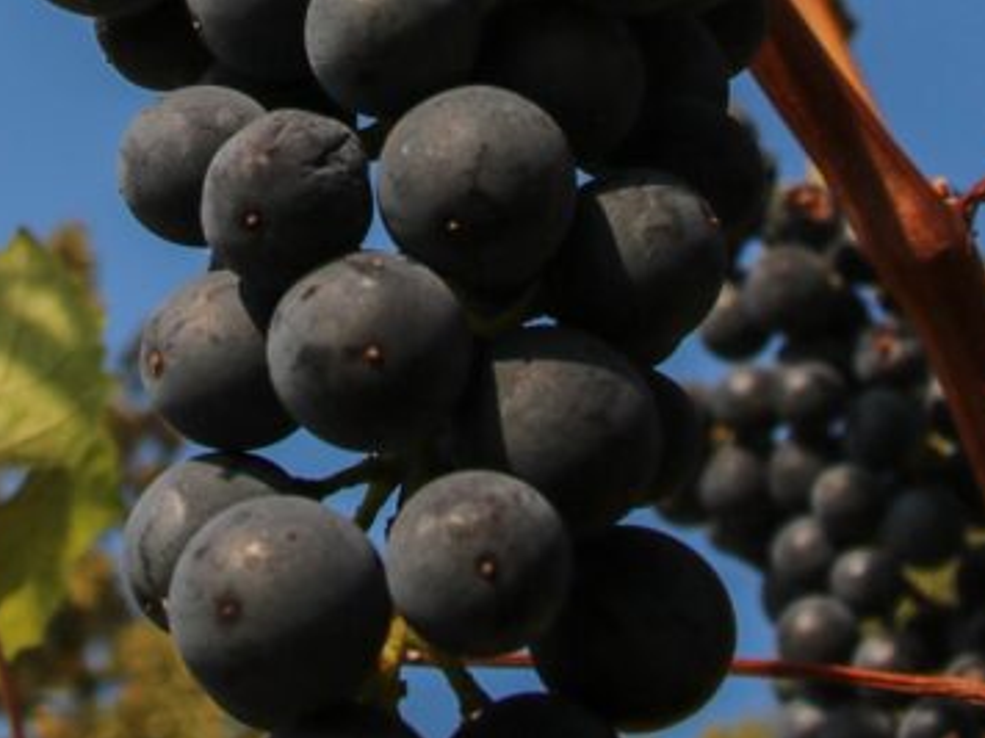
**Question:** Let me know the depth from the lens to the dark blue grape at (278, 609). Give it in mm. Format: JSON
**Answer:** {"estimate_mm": 224}

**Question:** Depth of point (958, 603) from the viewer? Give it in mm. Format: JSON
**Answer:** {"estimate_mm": 419}

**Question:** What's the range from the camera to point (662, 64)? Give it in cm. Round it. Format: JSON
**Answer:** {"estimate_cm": 25}

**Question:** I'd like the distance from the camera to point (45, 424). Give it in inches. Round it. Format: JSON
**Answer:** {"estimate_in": 16}

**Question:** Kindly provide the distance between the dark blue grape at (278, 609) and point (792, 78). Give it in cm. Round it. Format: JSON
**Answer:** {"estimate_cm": 7}

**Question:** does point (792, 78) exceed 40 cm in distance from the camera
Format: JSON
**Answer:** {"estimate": false}

